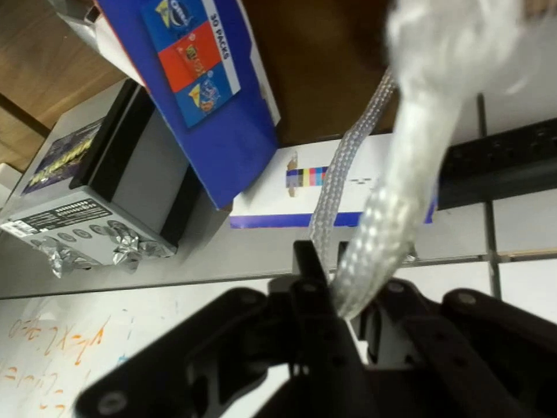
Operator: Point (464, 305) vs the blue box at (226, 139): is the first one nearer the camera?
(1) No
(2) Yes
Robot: 2
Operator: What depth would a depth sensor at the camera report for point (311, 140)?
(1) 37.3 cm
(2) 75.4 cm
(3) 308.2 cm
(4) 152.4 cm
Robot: 1
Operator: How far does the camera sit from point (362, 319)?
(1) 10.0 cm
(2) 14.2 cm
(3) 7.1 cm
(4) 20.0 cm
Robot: 2
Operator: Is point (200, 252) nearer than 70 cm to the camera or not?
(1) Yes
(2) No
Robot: 1
